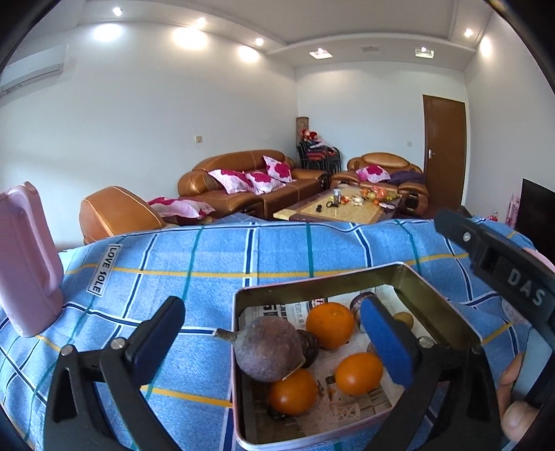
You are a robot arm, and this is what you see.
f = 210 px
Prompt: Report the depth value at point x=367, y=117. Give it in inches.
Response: I'd say 127.6in.

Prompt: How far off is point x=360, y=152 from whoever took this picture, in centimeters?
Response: Approximately 356.9cm.

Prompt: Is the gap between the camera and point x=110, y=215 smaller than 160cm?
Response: yep

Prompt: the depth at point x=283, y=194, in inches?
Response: Looks like 92.2in.

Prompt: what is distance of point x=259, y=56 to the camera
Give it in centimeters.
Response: It's about 271.1cm away.

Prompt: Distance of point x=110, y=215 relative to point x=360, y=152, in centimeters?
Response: Roughly 400.6cm.

